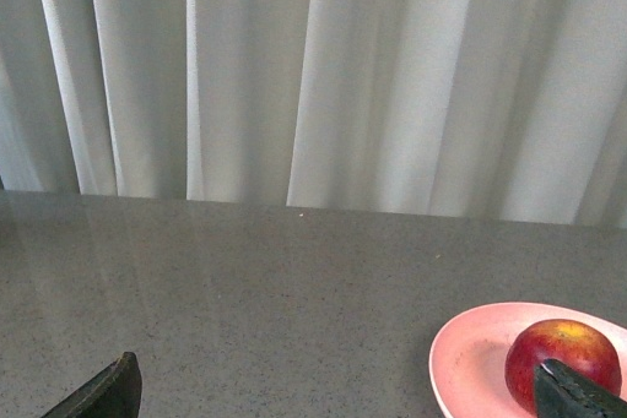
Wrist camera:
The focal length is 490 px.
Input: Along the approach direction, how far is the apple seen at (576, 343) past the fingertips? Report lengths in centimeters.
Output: ~20.9 cm.
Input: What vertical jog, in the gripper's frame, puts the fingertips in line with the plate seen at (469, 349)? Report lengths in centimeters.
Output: Down 22.3 cm.
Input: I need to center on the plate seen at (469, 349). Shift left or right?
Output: Right.
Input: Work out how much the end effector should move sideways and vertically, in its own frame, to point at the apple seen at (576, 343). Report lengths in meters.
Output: Right 0.207 m, then down 0.159 m.
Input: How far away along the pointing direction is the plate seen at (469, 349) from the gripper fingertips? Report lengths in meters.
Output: ~0.281 m.
